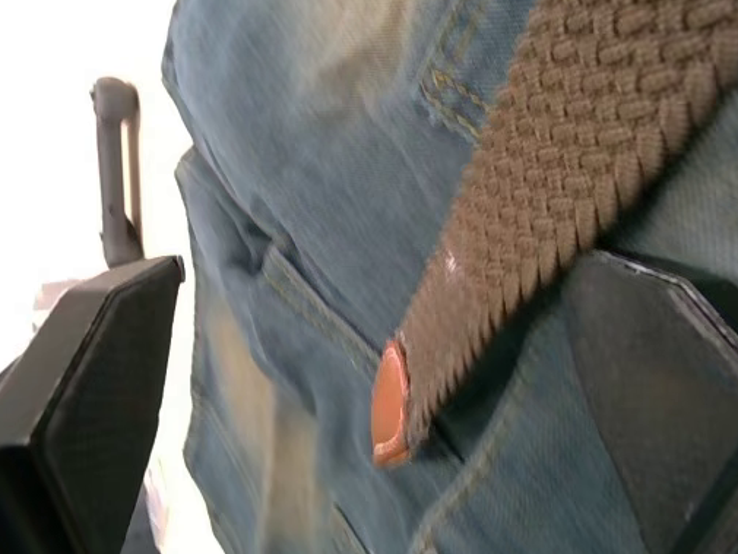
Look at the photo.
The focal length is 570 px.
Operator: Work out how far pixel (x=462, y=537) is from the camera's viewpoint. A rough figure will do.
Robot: about 13 cm
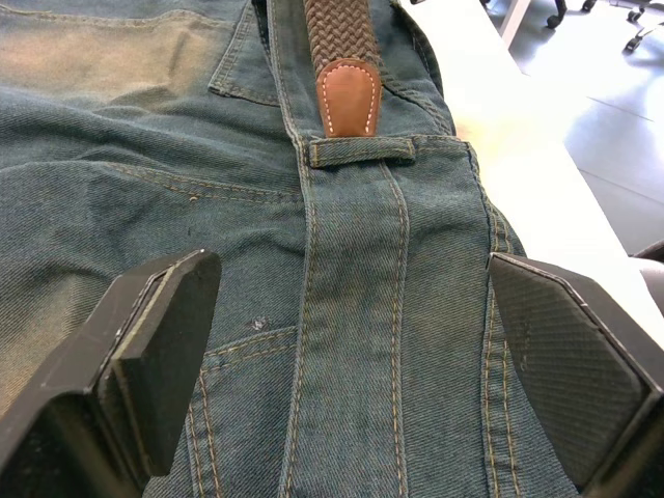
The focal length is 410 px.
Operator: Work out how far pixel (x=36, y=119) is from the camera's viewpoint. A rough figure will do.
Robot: about 23 cm
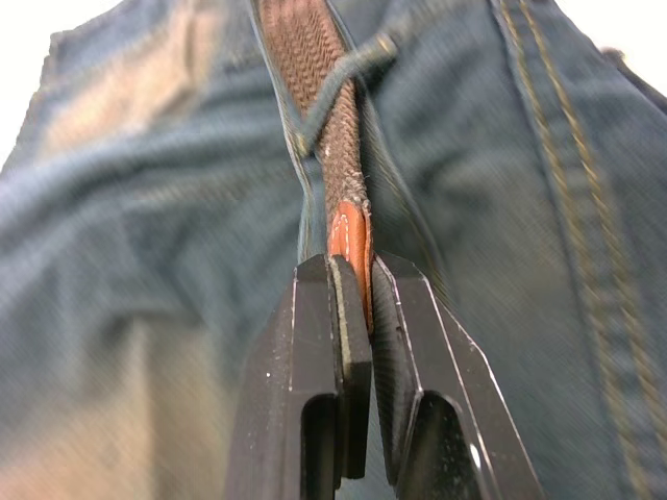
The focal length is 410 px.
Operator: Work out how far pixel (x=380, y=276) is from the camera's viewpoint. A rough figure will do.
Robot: about 8 cm
